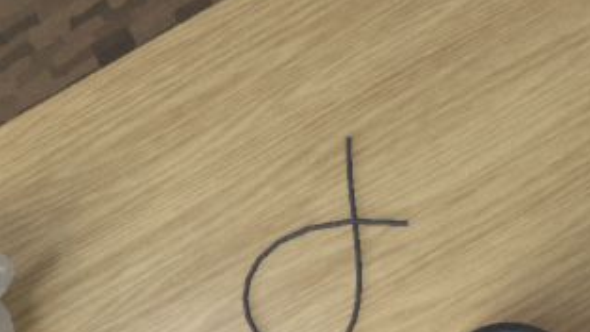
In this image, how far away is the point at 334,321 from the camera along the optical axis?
1.460 feet

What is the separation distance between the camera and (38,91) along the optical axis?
1.548m

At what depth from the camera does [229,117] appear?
1.631 feet

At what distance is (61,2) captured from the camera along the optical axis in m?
1.593

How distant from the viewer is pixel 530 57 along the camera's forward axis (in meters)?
0.462

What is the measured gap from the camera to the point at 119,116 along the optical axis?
515 millimetres
